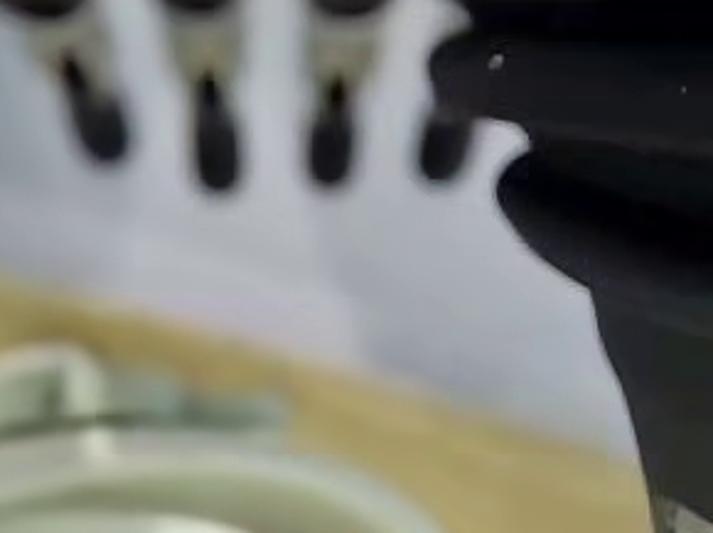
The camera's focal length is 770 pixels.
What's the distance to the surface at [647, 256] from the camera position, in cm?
I'd say 7 cm.
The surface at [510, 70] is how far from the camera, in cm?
That's 7 cm.
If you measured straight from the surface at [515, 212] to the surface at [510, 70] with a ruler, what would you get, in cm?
Best guess: 2 cm.
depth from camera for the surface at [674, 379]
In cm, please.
About 9 cm from the camera.
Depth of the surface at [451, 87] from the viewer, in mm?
Approximately 78 mm.
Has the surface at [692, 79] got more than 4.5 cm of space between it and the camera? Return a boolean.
true
